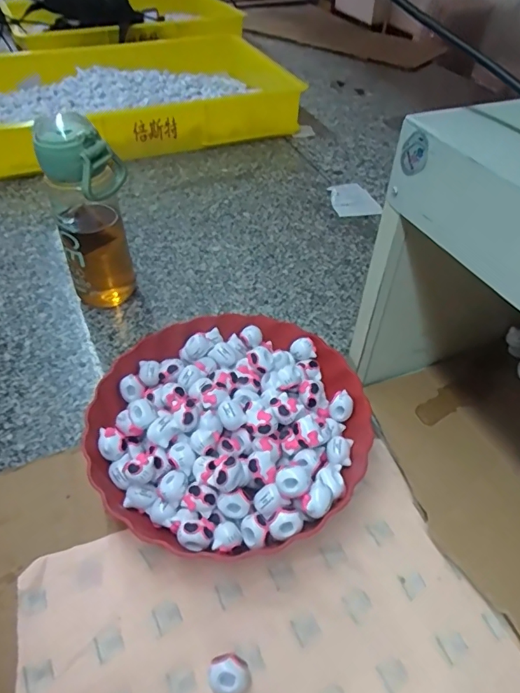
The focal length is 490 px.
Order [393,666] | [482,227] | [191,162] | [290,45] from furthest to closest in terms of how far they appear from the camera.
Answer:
[290,45]
[191,162]
[393,666]
[482,227]

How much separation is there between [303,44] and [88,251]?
1167mm

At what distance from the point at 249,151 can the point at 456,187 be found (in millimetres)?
672

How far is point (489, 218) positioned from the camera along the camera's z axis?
272mm

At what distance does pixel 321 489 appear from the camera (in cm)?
37.0

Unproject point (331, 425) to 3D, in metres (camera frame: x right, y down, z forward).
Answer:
(0.065, 0.072, 0.448)

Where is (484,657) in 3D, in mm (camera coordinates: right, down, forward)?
(155, 214, 345)

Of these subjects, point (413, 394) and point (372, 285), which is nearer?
point (372, 285)

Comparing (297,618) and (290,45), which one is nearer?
(297,618)

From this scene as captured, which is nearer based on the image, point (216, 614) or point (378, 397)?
point (216, 614)

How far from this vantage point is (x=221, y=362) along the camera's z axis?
47.9 centimetres

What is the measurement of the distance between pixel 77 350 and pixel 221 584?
0.977ft

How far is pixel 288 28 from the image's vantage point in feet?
4.50

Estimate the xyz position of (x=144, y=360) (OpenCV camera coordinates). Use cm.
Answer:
(-11.3, 1.3, 47.8)

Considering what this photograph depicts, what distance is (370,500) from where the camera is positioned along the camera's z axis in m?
0.42

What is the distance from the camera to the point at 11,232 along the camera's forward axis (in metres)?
0.69

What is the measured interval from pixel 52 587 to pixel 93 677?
69 mm

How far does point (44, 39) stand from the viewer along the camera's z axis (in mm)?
1099

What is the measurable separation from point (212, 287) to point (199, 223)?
0.499 feet

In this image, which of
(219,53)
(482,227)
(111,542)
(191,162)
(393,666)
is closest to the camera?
(482,227)

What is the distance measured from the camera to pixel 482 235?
0.928 ft

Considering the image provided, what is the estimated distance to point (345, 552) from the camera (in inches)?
15.43

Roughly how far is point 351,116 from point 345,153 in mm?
179
